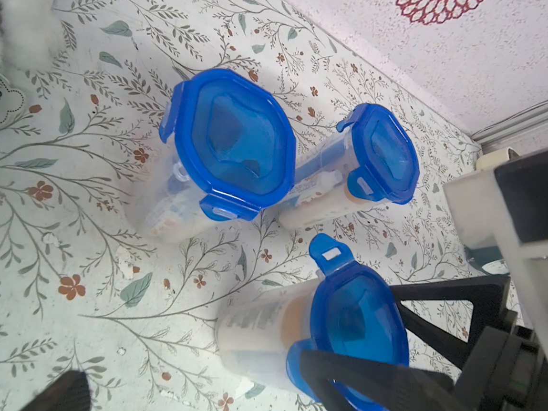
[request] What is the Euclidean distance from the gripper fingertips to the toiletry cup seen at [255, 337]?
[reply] I'd put it at 15.3 cm.
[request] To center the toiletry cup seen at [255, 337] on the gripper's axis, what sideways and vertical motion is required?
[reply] Go 0.4 cm right and 10.5 cm down.
